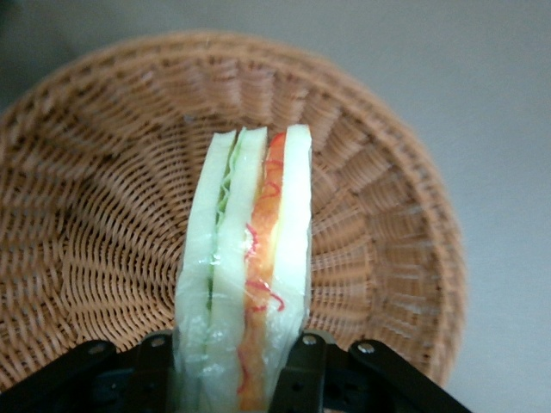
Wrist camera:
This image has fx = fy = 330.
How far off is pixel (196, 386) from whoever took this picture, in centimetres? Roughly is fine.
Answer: 10cm
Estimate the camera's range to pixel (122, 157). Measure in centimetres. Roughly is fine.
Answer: 22cm
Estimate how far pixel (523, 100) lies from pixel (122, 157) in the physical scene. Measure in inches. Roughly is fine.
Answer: 11in
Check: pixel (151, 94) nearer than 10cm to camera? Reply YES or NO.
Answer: NO
